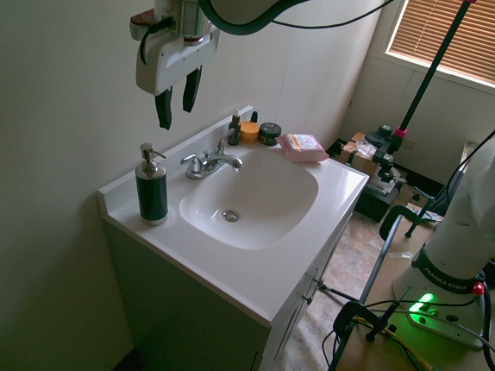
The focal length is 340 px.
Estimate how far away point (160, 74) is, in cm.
50.9
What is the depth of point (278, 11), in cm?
40.2
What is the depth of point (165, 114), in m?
0.600
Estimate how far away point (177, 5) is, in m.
0.478
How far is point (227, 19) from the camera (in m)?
0.403
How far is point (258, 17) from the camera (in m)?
0.401
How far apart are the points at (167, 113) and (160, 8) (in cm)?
16.4
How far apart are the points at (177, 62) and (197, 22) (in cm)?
6.7
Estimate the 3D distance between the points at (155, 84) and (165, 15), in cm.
9.8
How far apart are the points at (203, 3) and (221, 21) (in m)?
0.030
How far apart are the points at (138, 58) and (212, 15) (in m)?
0.146
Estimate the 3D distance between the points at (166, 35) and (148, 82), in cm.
7.1
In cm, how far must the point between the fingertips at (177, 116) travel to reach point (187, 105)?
4.0
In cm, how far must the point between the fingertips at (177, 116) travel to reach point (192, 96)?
5.1
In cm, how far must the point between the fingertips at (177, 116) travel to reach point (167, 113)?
6.3
